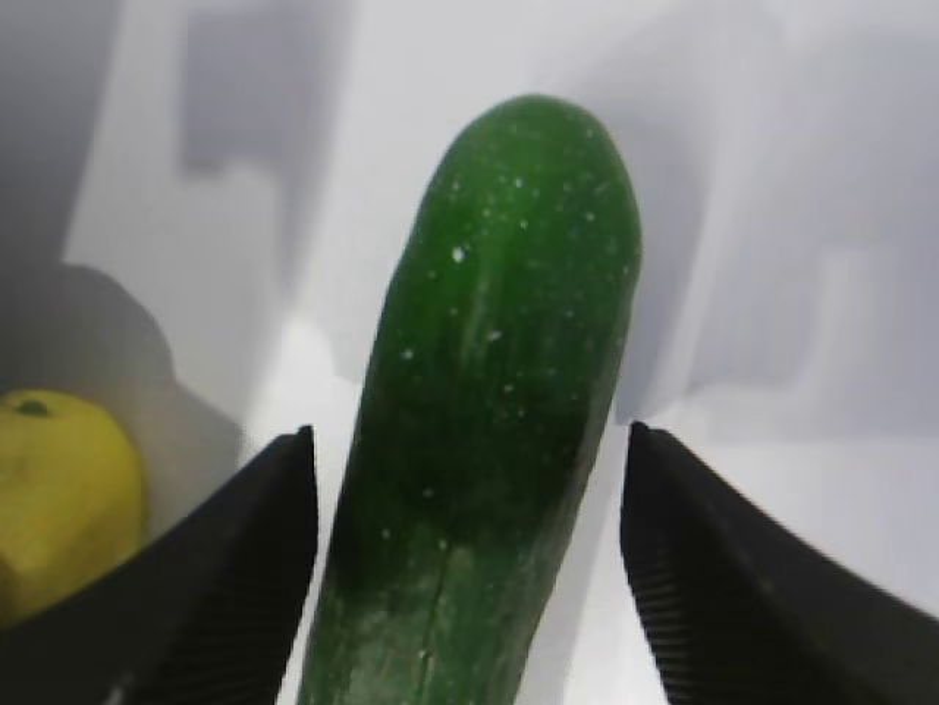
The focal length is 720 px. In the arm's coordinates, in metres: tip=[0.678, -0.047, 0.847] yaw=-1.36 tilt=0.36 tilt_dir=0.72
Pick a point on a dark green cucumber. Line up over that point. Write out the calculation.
Dark green cucumber: pixel (487, 395)
Going straight down, the gripper lands at: (465, 477)
Error right in the image ≈ 0.006 m
Error up in the image ≈ 0.017 m
Image right, in the arm's axes = (cos(yaw), sin(yaw)) = (cos(-1.36), sin(-1.36)) = (0.209, -0.978)
Image up, in the arm's axes = (-sin(yaw), cos(yaw)) = (0.978, 0.209)
Move = error right × image right + error up × image up = 0.006 × (0.209, -0.978) + 0.017 × (0.978, 0.209) = (0.018, -0.002) m
Goal = tip + move = (0.678, -0.047) + (0.018, -0.002) = (0.696, -0.049) m
Distance to move = √(0.018² + (-0.002)²) = 0.018 m
Already lined up (within 0.02 m)? 0.018 < 0.02, so yes
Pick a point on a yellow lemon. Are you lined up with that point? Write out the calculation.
Yellow lemon: pixel (69, 463)
Going straight down, the gripper lands at: (465, 477)
Error right in the image ≈ -0.075 m
Error up in the image ≈ 0.000 m
Image right, in the arm's axes = (cos(yaw), sin(yaw)) = (cos(-1.36), sin(-1.36)) = (0.209, -0.978)
Image up, in the arm's axes = (-sin(yaw), cos(yaw)) = (0.978, 0.209)
Move = error right × image right + error up × image up = -0.075 × (0.209, -0.978) + 0.000 × (0.978, 0.209) = (-0.016, 0.073) m
Goal = tip + move = (0.678, -0.047) + (-0.016, 0.073) = (0.662, 0.026) m
Distance to move = √((-0.016)² + 0.073²) = 0.075 m
Lined up (within 0.02 m)? 0.075 ≥ 0.02, so no
